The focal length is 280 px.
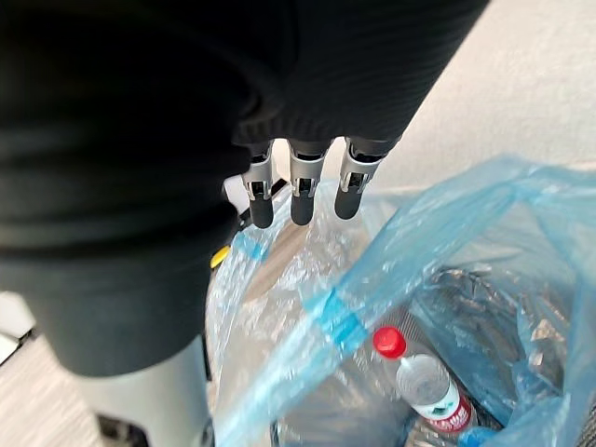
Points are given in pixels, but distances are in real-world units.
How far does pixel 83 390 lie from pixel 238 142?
0.065 m

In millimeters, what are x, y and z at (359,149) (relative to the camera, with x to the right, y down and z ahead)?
(25, -31, 103)

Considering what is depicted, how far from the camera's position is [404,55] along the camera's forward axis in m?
0.049

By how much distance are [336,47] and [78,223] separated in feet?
0.163

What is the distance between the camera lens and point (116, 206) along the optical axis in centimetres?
4.4

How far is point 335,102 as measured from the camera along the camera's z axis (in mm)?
61

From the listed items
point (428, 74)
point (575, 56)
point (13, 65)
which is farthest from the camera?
point (575, 56)

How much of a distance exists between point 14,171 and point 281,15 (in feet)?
0.145

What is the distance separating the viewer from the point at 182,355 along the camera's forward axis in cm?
6.3

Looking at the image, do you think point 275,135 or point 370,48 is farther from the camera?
point 275,135

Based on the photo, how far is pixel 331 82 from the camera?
0.178 feet

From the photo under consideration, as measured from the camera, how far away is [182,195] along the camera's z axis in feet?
0.162

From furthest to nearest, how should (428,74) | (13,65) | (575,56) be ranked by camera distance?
(575,56)
(428,74)
(13,65)

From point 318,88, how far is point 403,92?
0.020m

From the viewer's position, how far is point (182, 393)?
6.5 cm

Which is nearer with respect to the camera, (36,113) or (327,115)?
(36,113)

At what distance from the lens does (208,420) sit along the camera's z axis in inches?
2.96

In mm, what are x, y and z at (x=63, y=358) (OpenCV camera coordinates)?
(-46, 25, 57)

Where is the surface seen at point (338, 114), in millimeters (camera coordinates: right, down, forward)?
(11, -28, 65)

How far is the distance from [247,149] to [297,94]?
0.015 metres

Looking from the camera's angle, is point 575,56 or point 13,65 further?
point 575,56

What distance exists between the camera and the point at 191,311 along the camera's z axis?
62mm
